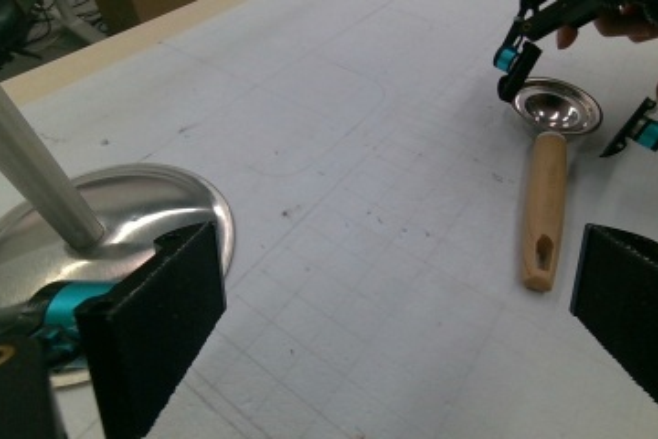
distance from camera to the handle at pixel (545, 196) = 24.2 cm
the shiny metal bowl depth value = 31.6 cm
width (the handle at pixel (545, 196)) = 2.2 cm
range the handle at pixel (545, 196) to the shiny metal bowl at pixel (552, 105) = 11.5 cm
